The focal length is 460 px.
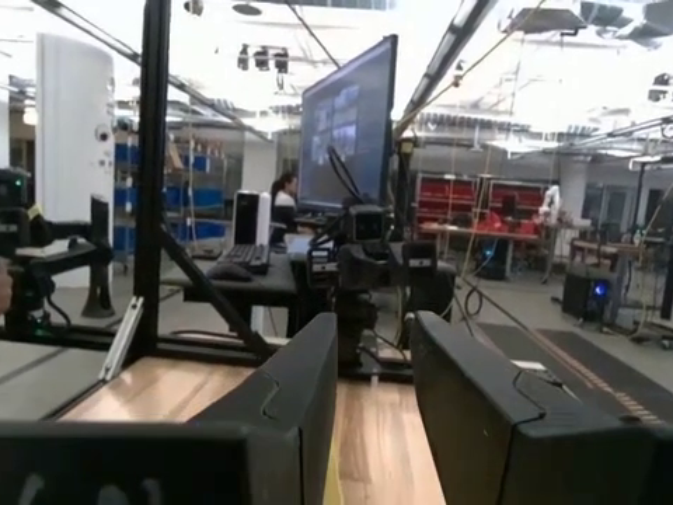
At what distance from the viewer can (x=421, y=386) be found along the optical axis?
3.69 inches

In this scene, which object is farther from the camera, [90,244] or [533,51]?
[533,51]

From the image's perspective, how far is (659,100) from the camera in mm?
4783

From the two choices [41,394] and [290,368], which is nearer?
[290,368]

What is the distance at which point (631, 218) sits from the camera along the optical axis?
484.2 cm

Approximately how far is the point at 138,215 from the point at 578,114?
5289mm

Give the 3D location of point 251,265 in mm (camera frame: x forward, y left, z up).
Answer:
(1276, 239, -38)

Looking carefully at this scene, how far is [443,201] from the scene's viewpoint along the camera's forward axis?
523.7 centimetres

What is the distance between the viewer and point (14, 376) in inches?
92.16

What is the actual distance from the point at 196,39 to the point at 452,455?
537.5cm

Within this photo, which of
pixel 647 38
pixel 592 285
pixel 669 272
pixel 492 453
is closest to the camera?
pixel 492 453

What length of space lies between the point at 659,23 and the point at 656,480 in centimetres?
497.5

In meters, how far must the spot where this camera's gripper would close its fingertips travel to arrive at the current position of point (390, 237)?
0.65

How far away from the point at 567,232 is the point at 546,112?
1.35 meters

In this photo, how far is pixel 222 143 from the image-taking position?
5.08 meters

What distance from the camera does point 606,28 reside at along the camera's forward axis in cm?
381.1

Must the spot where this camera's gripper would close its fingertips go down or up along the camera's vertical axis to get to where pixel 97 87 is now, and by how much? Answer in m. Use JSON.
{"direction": "up", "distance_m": 1.376}

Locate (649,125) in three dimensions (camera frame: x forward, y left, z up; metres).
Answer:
(4.801, -3.316, 1.343)

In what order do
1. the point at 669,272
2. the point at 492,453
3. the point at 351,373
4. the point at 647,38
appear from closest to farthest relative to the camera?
1. the point at 492,453
2. the point at 351,373
3. the point at 647,38
4. the point at 669,272

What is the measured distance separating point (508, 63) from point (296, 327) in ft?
15.21

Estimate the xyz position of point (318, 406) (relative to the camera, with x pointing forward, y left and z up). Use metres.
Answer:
(0.073, 0.003, -0.025)

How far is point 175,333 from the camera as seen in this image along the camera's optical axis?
2.953 ft

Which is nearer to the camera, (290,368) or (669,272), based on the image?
(290,368)

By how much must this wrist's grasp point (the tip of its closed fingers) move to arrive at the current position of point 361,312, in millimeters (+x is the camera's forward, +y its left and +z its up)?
(659, -32, -81)

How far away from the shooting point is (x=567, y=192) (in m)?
5.15

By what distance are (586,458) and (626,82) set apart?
5.87 meters

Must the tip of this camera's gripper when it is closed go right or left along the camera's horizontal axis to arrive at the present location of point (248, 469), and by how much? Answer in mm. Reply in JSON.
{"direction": "left", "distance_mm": 17}
